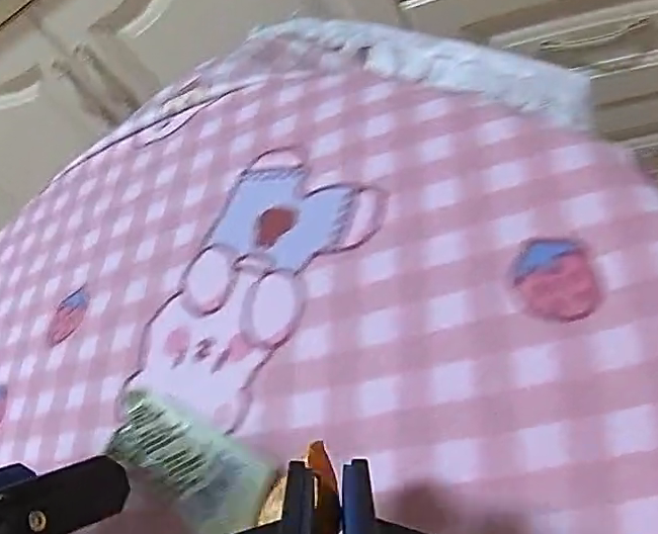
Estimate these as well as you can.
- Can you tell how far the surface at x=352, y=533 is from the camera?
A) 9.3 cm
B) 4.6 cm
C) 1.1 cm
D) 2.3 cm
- A
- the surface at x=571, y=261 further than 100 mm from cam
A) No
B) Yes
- B
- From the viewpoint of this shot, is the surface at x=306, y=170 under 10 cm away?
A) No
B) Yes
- A
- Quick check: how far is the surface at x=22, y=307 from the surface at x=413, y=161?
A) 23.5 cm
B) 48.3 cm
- A
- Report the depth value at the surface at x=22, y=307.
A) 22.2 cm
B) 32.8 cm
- B
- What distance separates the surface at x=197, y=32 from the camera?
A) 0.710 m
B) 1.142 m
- A
